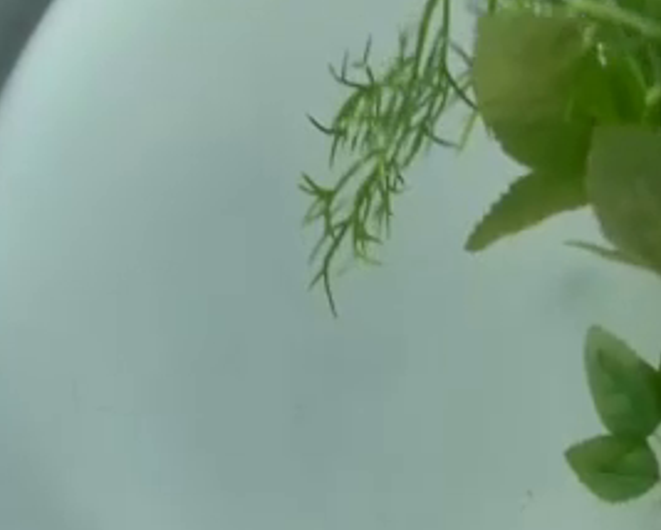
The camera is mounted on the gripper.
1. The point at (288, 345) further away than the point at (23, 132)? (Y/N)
N
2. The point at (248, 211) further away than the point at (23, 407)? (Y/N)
N
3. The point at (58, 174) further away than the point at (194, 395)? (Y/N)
Y
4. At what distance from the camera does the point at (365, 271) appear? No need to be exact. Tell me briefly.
Close to 0.23 metres.
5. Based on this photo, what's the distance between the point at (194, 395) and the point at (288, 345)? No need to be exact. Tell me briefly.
Around 0.10 metres.
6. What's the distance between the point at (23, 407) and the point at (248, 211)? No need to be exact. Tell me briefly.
Looks like 0.57 metres.
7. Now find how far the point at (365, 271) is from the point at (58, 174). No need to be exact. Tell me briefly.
approx 0.61 metres
